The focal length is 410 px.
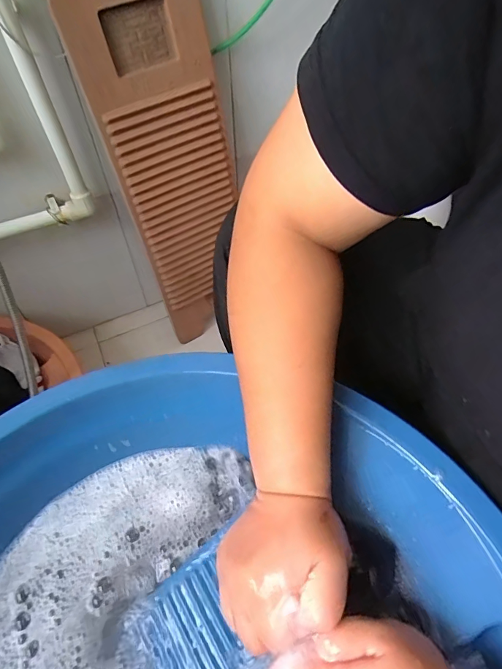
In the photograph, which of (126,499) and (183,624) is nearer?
(183,624)

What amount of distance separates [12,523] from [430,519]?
1.154 feet

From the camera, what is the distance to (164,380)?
0.372 m

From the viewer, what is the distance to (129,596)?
1.137ft

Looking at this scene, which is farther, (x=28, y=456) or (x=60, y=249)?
(x=60, y=249)

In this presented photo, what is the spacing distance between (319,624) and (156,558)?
0.179 m

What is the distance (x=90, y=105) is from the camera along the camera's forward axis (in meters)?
0.547

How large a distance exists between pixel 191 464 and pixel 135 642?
0.144m

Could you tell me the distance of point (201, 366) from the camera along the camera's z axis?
1.210 feet

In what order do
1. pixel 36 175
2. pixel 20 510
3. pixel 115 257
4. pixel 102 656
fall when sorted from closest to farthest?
pixel 102 656 → pixel 20 510 → pixel 36 175 → pixel 115 257

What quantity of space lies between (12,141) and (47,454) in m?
0.475

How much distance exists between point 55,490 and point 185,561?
142 millimetres

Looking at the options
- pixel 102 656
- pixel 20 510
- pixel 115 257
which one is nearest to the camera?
pixel 102 656

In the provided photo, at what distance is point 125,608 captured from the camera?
1.120 feet

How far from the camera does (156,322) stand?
95.9 centimetres

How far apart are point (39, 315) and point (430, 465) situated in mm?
820

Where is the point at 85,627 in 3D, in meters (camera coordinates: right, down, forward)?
(-0.134, 0.237, 0.334)

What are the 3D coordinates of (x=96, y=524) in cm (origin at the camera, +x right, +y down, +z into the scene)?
(-14.3, 17.4, 37.7)

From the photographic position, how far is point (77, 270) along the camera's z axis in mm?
836

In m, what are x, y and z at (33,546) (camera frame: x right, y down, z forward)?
(-0.196, 0.191, 0.367)

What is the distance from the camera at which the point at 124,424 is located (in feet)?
1.282

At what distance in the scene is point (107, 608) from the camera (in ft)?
1.121

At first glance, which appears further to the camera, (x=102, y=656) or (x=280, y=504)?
(x=102, y=656)
